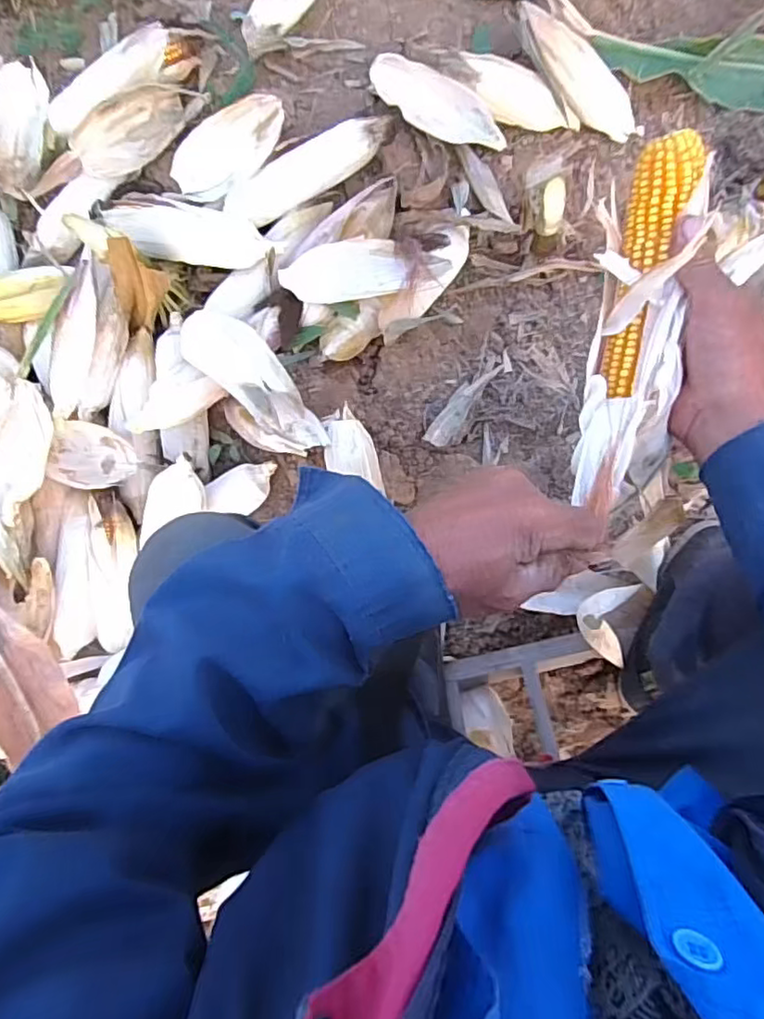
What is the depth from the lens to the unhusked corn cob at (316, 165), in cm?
80.5
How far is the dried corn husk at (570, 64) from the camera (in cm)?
77.5
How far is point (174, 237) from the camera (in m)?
0.771
